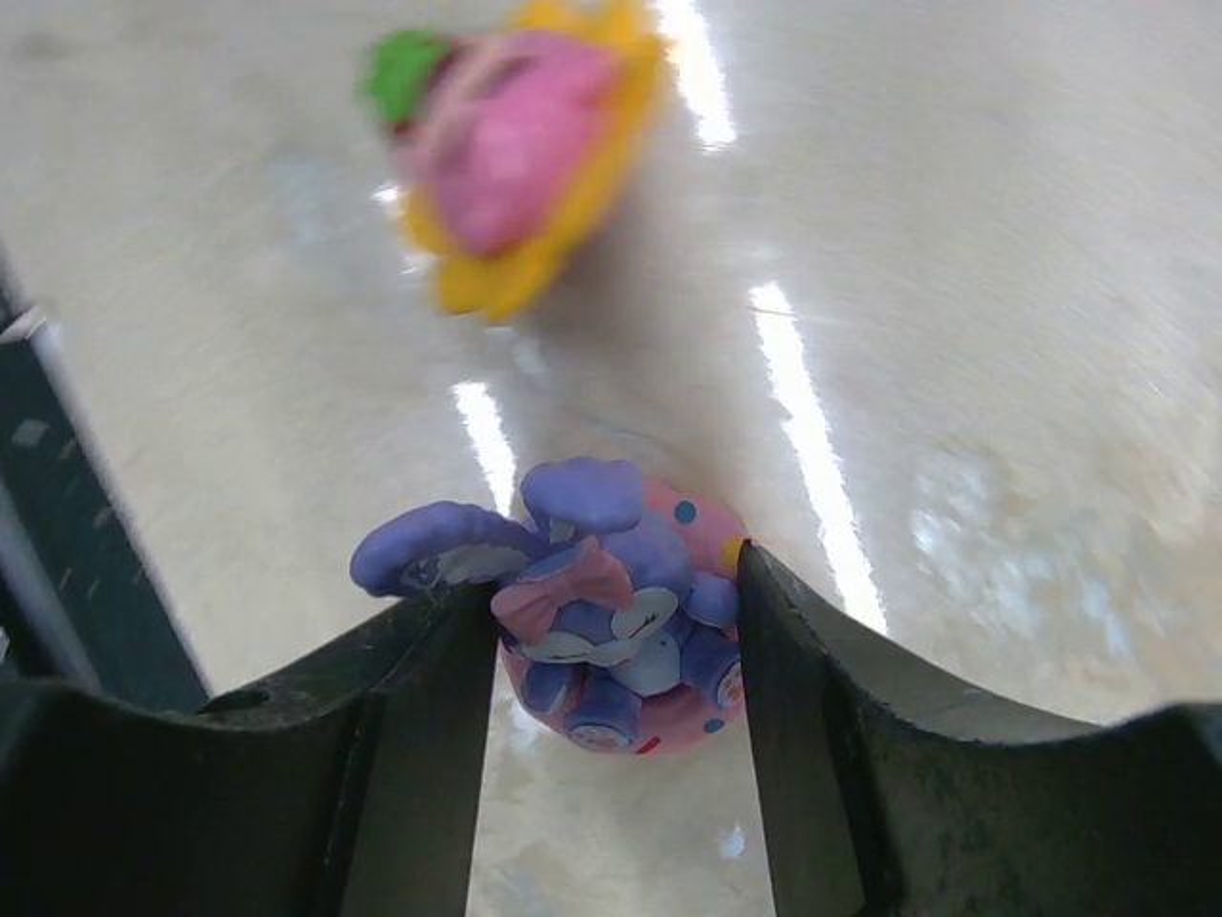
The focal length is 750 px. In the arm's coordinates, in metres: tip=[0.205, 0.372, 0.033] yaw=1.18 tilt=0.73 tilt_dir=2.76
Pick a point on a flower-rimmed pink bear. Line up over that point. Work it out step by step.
Flower-rimmed pink bear: pixel (512, 153)
Spot straight below the gripper: (619, 560)
Gap right in the image ≈ -0.014 m
Gap up in the image ≈ 0.069 m
Image right, in the arm's axes = (cos(yaw), sin(yaw)) = (cos(1.18), sin(1.18)) = (0.381, 0.925)
Image up, in the arm's axes = (-sin(yaw), cos(yaw)) = (-0.925, 0.381)
Move = gap right × image right + gap up × image up = -0.014 × (0.381, 0.925) + 0.069 × (-0.925, 0.381) = (-0.069, 0.013) m
Goal = tip + move = (0.205, 0.372) + (-0.069, 0.013) = (0.136, 0.385) m
Length of the move = √((-0.069)² + 0.013²) = 0.070 m
Lined up before the move (within 0.02 m)? 0.070 ≥ 0.02, so no
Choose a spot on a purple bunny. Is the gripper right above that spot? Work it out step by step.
Purple bunny: pixel (615, 660)
Spot straight below the gripper: (619, 560)
Gap right in the image ≈ 0.000 m
Gap up in the image ≈ -0.012 m
Image right, in the arm's axes = (cos(yaw), sin(yaw)) = (cos(1.18), sin(1.18)) = (0.381, 0.925)
Image up, in the arm's axes = (-sin(yaw), cos(yaw)) = (-0.925, 0.381)
Move = gap right × image right + gap up × image up = 0.000 × (0.381, 0.925) + (-0.012) × (-0.925, 0.381) = (0.011, -0.005) m
Goal = tip + move = (0.205, 0.372) + (0.011, -0.005) = (0.216, 0.367) m
Length of the move = √(0.011² + (-0.005)²) = 0.012 m
Lined up (within 0.02 m)? 0.012 < 0.02, so yes
